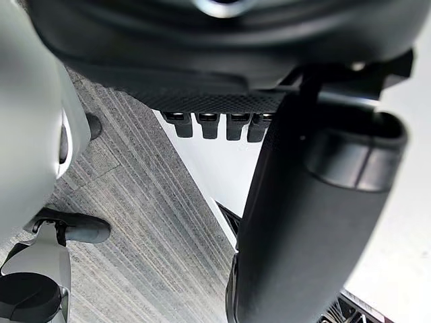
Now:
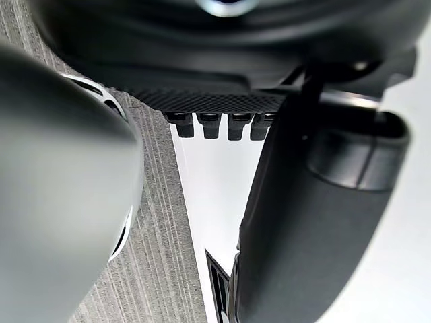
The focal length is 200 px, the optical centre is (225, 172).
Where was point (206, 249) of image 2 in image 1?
[216, 201]
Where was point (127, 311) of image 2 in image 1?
[165, 273]
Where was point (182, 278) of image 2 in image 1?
[206, 233]
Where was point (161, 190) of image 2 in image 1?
[154, 157]
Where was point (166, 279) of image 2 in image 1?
[191, 238]
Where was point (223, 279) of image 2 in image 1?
[238, 222]
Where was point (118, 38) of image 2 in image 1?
on the gripper
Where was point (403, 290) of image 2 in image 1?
hidden
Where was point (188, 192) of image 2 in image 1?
[181, 151]
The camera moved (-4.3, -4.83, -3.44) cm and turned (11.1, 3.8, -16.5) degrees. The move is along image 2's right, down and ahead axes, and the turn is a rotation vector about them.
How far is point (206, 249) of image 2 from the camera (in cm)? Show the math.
Same point in image 1: (216, 201)
Lens distortion: small
Without the rotation = (216, 201) rotated by (-11.1, -3.8, 16.5) degrees = (188, 236)
Parallax in x = 188 - 206 = -18 px
Pixels from centre = 188 - 225 = -37 px
Depth = (focal length × move right - pixels from centre × move ahead) / parallax = (200 × (-4.3) - (-37) × (-3.44)) / (-18) = (-860 - 127.28) / (-18) = -987.28 / (-18) = 54.8 cm
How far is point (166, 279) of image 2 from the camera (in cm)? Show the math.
Same point in image 1: (191, 238)
Lens distortion: small
Without the rotation = (191, 238) rotated by (-11.1, -3.8, 16.5) degrees = (149, 269)
Parallax in x = 149 - 166 = -17 px
Pixels from centre = 149 - 225 = -76 px
Depth = (focal length × move right - pixels from centre × move ahead) / parallax = (200 × (-4.3) - (-76) × (-3.44)) / (-17) = (-860 - 261.44) / (-17) = -1121.44 / (-17) = 66.0 cm
